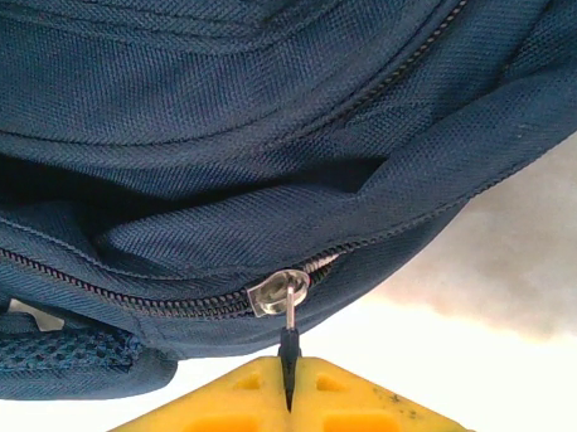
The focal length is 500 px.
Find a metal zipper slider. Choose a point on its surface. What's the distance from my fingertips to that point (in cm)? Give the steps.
Where the fingertips would meet: pixel (292, 385), depth ≈ 9.3 cm
Metal zipper slider: pixel (270, 296), depth ≈ 10.5 cm
Ahead = object depth - fingertip depth = 10.5 - 9.3 = 1.2 cm
Right of the fingertips ≈ -0.5 cm
Down from the fingertips ≈ -1.4 cm
Straight-line distance = √(ahead² + right² + down²) = √(1.2² + (-0.5)² + (-1.4)²) = 1.9 cm
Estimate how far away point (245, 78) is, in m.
0.090
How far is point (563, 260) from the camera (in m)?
0.166
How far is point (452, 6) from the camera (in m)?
0.087
